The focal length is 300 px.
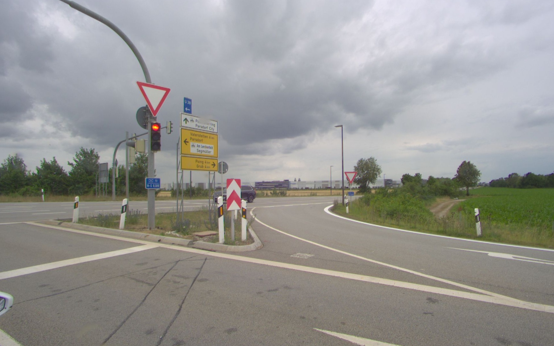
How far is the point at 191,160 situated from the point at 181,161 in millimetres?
482

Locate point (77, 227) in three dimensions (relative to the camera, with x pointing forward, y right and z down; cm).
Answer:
(1026, -687, 181)

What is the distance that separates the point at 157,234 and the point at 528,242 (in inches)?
438

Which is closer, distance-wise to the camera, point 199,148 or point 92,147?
point 199,148

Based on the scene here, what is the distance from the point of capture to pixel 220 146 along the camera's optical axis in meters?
16.0

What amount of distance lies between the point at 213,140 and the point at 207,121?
880 millimetres

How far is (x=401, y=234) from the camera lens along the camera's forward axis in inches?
422

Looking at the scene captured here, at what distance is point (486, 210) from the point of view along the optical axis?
33.5 m

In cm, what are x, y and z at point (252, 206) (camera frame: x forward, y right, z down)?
(2439, -201, 265)

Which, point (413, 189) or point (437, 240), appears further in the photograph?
point (413, 189)

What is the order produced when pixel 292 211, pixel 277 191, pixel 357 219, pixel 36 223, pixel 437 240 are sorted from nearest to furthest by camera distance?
1. pixel 437 240
2. pixel 36 223
3. pixel 357 219
4. pixel 292 211
5. pixel 277 191

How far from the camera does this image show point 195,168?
42.2ft

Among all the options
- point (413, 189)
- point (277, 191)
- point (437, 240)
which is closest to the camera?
point (437, 240)

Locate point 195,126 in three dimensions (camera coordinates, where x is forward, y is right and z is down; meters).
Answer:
(12.94, -3.50, -1.93)

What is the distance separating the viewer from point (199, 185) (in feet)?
152

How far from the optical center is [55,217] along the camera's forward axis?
13384mm

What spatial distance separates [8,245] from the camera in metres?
7.24

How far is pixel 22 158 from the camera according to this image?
126 ft

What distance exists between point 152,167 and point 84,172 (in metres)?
8.66

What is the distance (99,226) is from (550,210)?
40.2m

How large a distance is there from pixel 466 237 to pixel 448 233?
2.58 feet

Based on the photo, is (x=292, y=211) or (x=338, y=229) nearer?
(x=338, y=229)

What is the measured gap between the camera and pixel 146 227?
1005 cm
